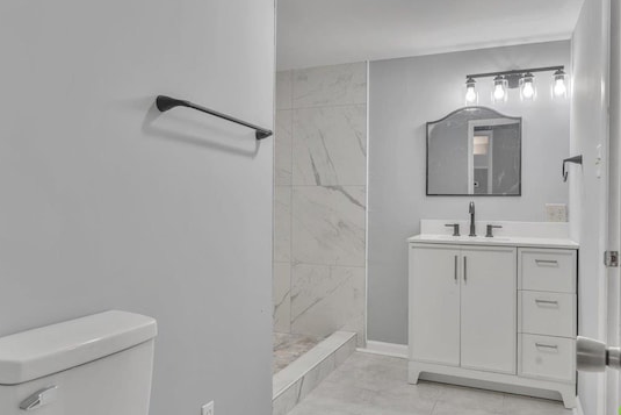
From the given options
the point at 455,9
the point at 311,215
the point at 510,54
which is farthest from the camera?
the point at 311,215

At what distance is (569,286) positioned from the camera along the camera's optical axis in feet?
9.00

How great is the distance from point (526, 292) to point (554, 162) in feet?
3.09

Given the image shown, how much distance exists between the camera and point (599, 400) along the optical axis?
74.4 inches

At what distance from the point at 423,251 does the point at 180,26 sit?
6.79 feet

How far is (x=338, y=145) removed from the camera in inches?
148

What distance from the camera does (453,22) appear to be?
2.85 meters

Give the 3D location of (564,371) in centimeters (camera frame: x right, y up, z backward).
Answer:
(144, -93, -275)

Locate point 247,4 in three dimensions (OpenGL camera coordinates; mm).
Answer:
(-262, 848, -1988)

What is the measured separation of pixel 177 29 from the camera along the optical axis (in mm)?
1565

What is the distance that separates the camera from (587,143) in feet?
7.39

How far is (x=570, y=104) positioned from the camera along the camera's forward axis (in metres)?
3.11

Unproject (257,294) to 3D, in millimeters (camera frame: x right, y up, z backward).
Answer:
(-235, -382, -2108)

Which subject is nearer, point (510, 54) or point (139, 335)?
point (139, 335)

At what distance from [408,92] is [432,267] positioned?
1.35 metres

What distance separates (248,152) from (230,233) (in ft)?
1.17

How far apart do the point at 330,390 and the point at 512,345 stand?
1119mm

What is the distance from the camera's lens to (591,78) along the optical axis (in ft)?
7.00

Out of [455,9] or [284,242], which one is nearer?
[455,9]

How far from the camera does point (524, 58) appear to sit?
3.23 m

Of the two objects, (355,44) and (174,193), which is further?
(355,44)

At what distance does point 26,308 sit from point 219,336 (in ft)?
2.73

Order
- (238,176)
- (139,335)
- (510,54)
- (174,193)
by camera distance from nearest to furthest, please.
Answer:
(139,335)
(174,193)
(238,176)
(510,54)
